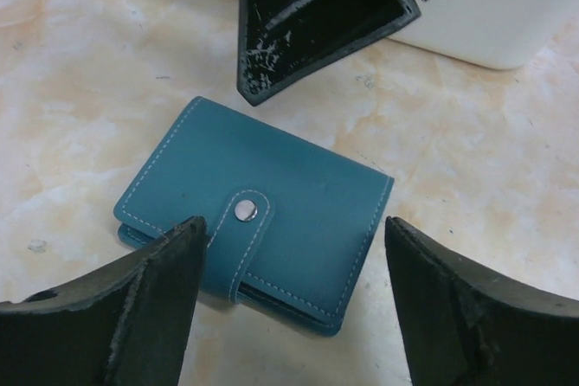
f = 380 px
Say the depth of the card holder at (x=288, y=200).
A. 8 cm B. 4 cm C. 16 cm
C
